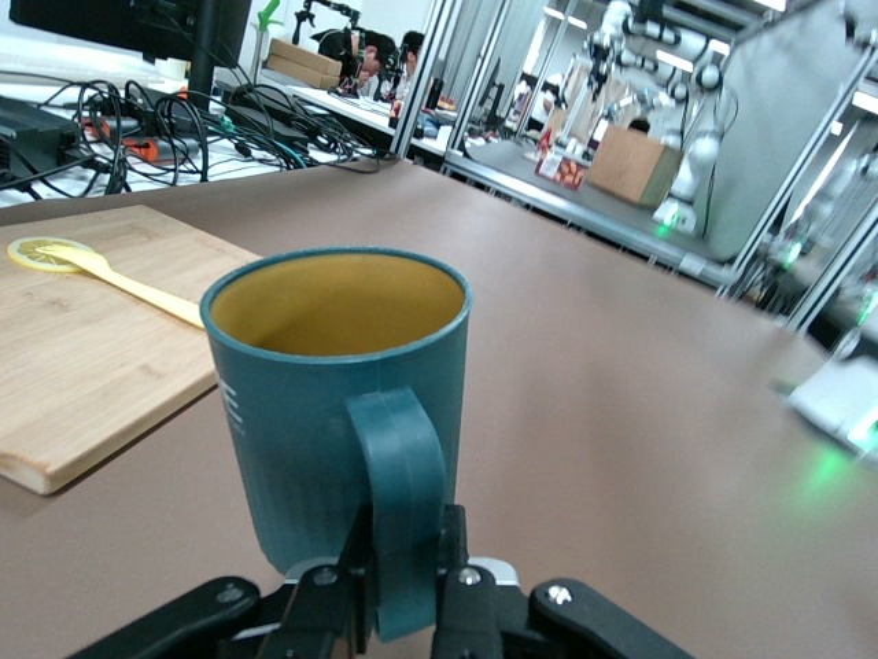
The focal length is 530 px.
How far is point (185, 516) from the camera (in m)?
0.28
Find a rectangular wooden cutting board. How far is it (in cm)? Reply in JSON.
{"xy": [99, 364], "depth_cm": 33.5}
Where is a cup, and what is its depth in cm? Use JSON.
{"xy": [339, 342], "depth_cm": 19.2}
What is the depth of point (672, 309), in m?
1.10
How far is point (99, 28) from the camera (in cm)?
81.5
